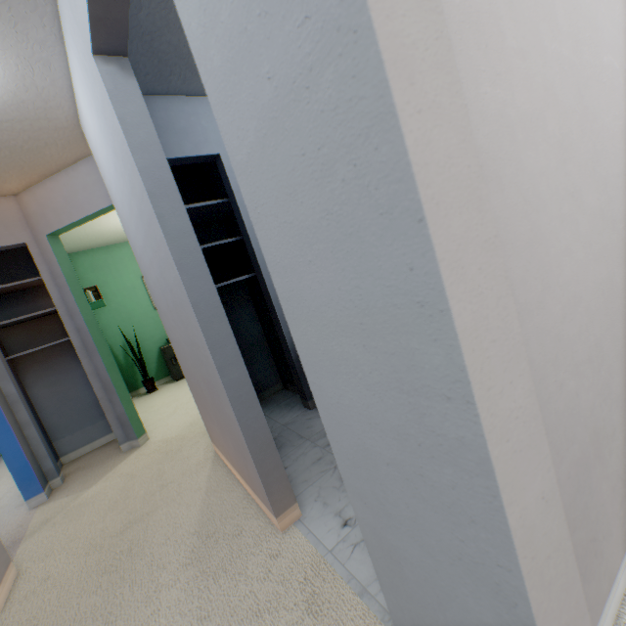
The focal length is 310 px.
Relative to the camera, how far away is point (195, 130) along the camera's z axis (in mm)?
2203

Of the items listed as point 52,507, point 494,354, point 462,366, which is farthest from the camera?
point 52,507

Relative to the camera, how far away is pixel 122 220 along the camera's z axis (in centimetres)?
210

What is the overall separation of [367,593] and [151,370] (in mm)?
5296

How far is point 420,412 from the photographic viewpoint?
0.41m

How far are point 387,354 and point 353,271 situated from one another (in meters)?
0.12

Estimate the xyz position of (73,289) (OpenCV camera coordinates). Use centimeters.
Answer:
(-217, -22, 284)

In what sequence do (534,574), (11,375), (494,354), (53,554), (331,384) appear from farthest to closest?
(11,375) > (53,554) > (331,384) > (534,574) > (494,354)

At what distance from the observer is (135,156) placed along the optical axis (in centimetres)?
121

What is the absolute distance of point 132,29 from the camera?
5.12 feet

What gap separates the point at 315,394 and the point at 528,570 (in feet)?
1.29

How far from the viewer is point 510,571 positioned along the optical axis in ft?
1.24

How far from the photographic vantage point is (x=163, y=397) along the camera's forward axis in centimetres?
456

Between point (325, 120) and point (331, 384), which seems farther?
point (331, 384)

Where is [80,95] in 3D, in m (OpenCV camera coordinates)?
(-1.25, -1.17, 1.69)

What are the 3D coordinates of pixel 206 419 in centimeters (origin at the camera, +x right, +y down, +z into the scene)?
(-75, 75, 221)

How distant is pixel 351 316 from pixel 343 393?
166mm

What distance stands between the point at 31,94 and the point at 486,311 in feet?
8.35

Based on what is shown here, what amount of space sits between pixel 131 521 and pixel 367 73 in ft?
8.19

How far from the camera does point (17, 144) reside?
209 cm

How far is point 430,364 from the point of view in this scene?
1.19ft

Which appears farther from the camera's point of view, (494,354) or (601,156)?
(601,156)

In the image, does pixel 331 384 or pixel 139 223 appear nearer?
pixel 331 384
